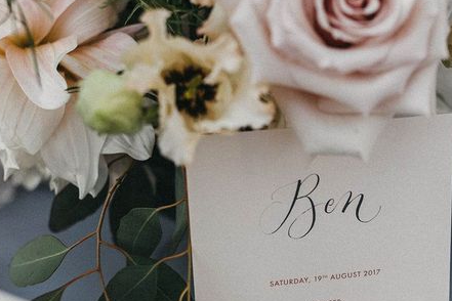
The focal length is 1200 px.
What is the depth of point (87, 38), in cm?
50.5
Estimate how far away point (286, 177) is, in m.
0.486
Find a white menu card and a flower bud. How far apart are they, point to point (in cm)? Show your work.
White menu card: at (325, 231), depth ≈ 49.5 cm
Flower bud: at (110, 103), depth ≈ 40.7 cm
Gap in the image plane ≈ 9.7 cm
Depth gap = 49.5 − 40.7 = 8.8 cm
Distance = √(gap in the image plane² + depth gap²) = √(9.7² + 8.8²) = 13.1 cm
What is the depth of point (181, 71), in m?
0.428
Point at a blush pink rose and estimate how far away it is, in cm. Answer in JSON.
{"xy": [338, 9], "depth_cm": 41.8}
